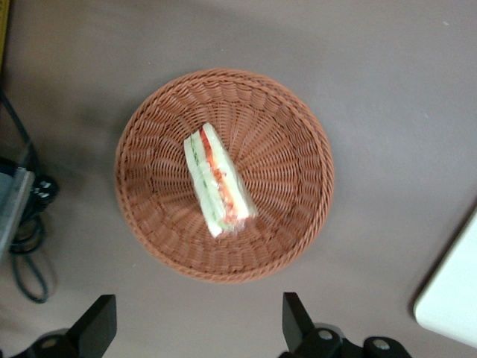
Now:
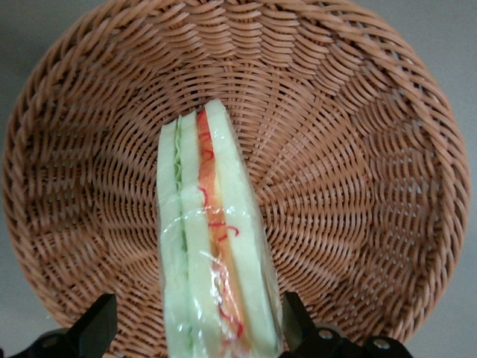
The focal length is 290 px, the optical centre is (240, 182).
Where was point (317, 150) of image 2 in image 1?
[260, 137]
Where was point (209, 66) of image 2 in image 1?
[201, 107]
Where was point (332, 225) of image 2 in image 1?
[278, 174]
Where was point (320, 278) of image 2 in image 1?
[280, 205]
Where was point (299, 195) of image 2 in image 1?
[257, 161]
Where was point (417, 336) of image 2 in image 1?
[344, 231]
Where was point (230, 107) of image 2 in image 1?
[214, 124]
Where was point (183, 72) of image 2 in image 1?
[189, 113]
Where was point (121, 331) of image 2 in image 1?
[180, 253]
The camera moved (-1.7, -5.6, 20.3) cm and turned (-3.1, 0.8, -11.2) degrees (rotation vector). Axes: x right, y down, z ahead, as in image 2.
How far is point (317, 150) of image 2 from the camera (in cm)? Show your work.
Match in image 1: (260, 137)
Lens distortion: small
With the camera's turn undone = (260, 137) rotated by (3.1, -0.8, 11.2) degrees = (266, 125)
Disparity in x = 266 − 317 = -51 px
Pixels from centre = 266 − 240 = 26 px
Depth = (focal length × move right − pixels from centre × move ahead) / disparity = (290 × (-1.7) − 26 × 20.3) / (-51) = (-493 − 527.8) / (-51) = -1020.8 / (-51) = 20.0 cm
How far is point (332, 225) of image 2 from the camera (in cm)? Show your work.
Match in image 1: (278, 174)
Lens distortion: small
With the camera's turn undone = (278, 174) rotated by (3.1, -0.8, 11.2) degrees = (276, 166)
Disparity in y = 166 − 225 = -59 px
Pixels from centre = 166 − 182 = -16 px
Depth = (focal length × move down − pixels from centre × move ahead) / disparity = (290 × (-5.6) − (-16) × 20.3) / (-59) = (-1624 − (-324.8)) / (-59) = -1299.2 / (-59) = 22.0 cm
